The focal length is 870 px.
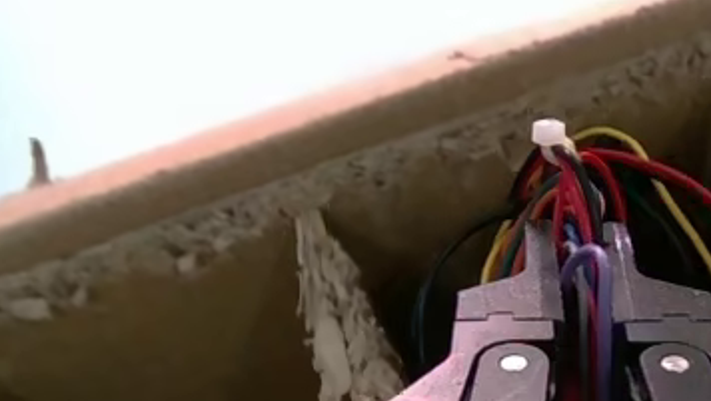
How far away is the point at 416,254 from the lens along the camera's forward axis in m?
0.191

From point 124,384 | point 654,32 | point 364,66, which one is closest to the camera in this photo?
point 654,32

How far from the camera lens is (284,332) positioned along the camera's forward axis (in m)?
0.205

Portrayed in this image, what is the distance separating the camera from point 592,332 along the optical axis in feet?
0.434

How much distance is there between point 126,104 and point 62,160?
5.0 centimetres

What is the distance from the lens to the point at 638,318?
0.405 ft

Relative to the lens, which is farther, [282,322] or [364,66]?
[364,66]

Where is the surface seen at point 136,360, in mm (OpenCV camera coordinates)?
(-47, 36, 203)

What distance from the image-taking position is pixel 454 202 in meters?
0.184

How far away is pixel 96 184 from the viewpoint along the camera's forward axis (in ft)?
0.602

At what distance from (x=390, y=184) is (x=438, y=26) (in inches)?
15.15

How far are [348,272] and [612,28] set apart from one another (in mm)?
70

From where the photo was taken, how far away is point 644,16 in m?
0.164

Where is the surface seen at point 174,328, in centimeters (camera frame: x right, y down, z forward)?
(-3.8, 2.8, 19.7)

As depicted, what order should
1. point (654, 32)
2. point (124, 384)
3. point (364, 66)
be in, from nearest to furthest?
point (654, 32) → point (124, 384) → point (364, 66)

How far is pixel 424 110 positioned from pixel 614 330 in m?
0.065

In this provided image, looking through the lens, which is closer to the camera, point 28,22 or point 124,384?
point 124,384

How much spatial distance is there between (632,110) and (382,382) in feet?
0.243

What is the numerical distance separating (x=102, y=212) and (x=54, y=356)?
3.8 cm

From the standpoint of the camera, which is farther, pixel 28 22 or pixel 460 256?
pixel 28 22

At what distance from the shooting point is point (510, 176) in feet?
0.590

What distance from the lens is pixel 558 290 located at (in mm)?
133

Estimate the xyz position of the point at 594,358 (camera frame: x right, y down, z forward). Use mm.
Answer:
(37, 25, 131)
